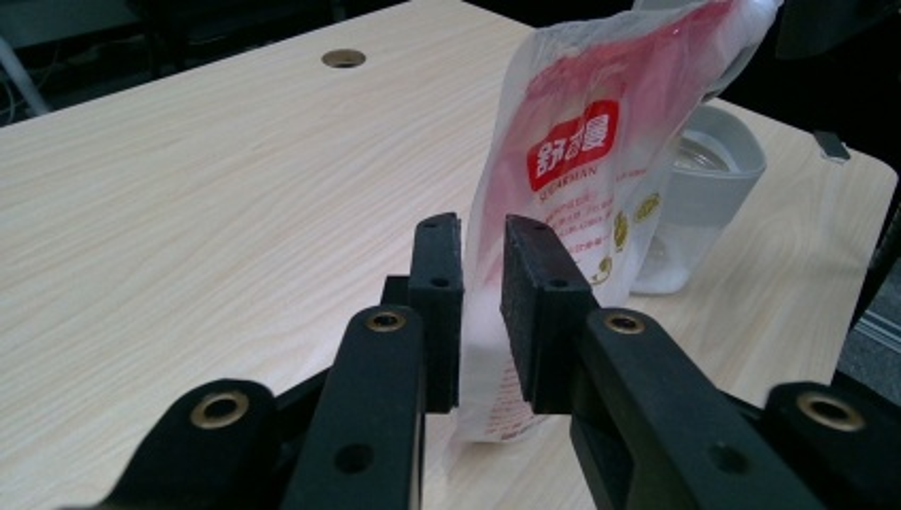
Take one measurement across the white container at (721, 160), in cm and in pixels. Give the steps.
Real size ≈ 11.2 cm
Edges: (677, 290), (734, 117)
Size in the image = sqrt((734 - 677)^2 + (290 - 117)^2) = 182 px
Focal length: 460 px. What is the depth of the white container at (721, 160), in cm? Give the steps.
Depth = focal length * real size / size in the image = 460 * 11.2 / 182 = 28.3 cm
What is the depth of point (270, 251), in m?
0.315
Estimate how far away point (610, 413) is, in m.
0.066
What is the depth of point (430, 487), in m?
0.219
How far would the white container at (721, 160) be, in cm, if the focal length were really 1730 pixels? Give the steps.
Depth = focal length * real size / size in the image = 1730 * 11.2 / 182 = 106.5 cm
